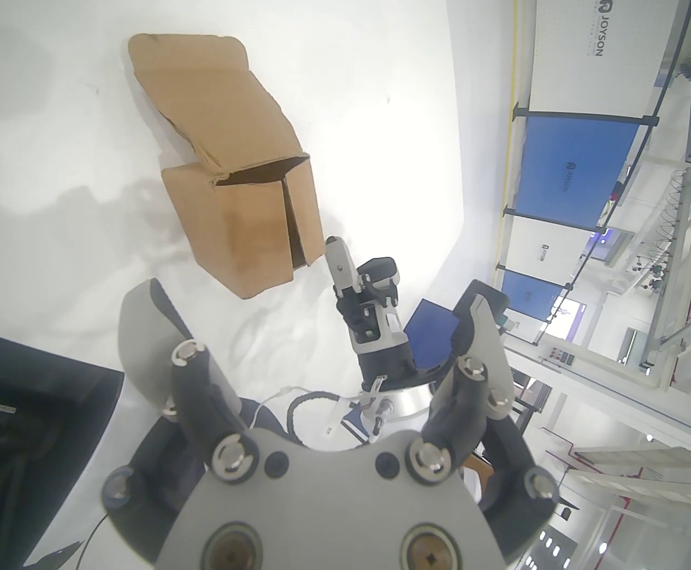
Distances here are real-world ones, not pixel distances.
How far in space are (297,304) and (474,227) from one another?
3.205m

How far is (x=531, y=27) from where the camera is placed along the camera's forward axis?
2036 mm

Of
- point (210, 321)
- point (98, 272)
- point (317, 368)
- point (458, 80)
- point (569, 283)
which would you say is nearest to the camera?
point (98, 272)

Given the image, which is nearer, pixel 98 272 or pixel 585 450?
pixel 98 272

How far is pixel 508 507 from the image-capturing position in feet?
0.208

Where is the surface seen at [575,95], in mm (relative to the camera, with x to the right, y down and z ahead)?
(2062, -1689, 2193)

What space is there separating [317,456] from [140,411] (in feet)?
0.867

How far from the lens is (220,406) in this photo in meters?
0.072

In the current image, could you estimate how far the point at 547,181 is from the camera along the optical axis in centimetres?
299.6

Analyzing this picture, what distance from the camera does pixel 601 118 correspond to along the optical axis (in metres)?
2.180

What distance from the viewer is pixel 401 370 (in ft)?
0.827

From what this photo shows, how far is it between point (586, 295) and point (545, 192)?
133.49 inches

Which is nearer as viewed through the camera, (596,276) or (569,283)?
(569,283)

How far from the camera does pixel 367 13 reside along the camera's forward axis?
0.863 feet

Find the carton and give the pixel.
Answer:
[236,224]

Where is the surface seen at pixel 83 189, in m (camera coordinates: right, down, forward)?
(-0.168, -0.061, 0.151)

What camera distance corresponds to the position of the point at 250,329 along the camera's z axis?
0.300m

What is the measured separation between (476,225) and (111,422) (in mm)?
3459
